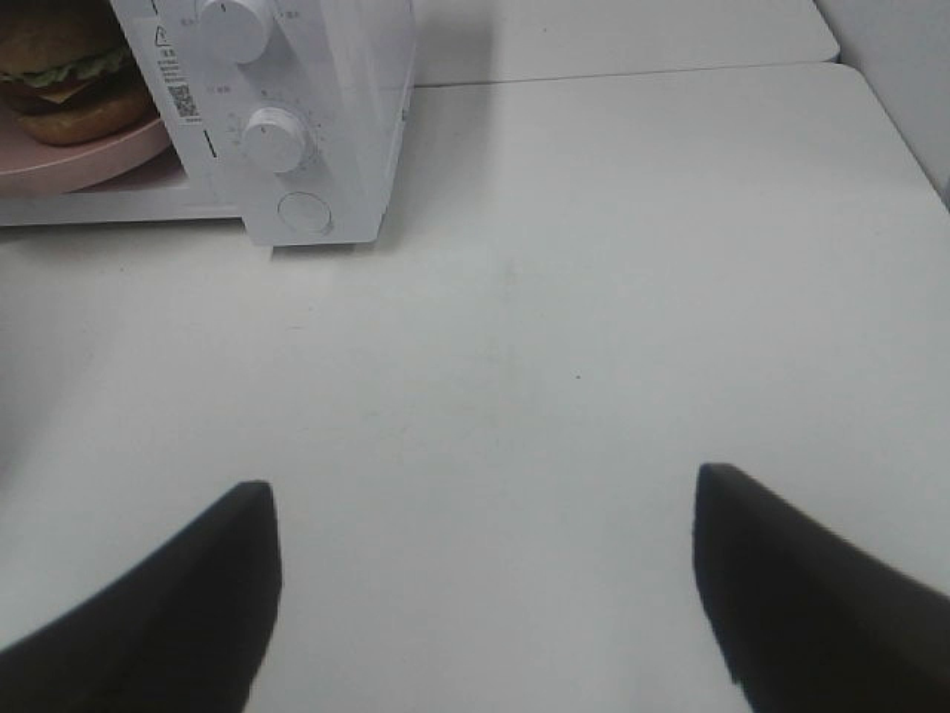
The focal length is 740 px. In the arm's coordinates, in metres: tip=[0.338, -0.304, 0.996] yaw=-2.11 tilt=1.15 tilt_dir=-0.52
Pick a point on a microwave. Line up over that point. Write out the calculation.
Microwave: at (282, 97)
Going straight down, the gripper lands: below the image
Gap right in the image ≈ -0.115 m
Gap up in the image ≈ 0.356 m
Image right, in the arm's axes = (cos(yaw), sin(yaw)) = (cos(-2.11), sin(-2.11)) = (-0.513, -0.858)
Image up, in the arm's axes = (-sin(yaw), cos(yaw)) = (0.858, -0.513)
Move = gap right × image right + gap up × image up = -0.115 × (-0.513, -0.858) + 0.356 × (0.858, -0.513) = (0.364, -0.084) m
New position = tip + move = (0.338, -0.304) + (0.364, -0.084) = (0.702, -0.388) m
Length of the move = √(0.364² + (-0.084)²) = 0.374 m
Lined up already (within 0.02 m)? 0.374 ≥ 0.02, so no
